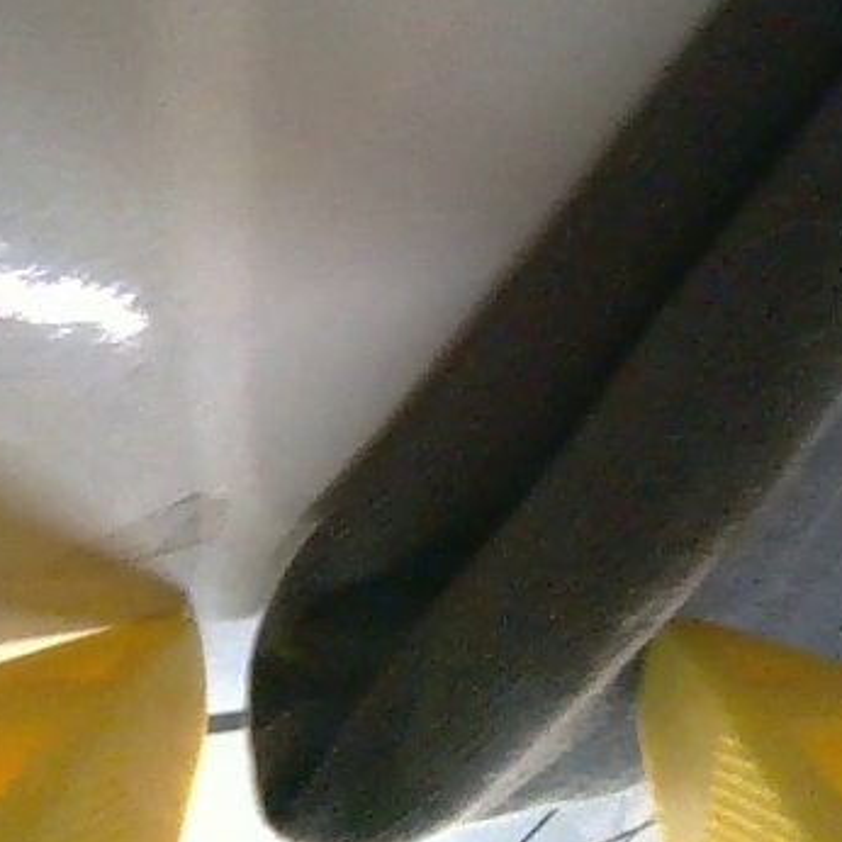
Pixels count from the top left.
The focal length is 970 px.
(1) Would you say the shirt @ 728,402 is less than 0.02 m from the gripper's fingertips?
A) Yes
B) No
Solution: B
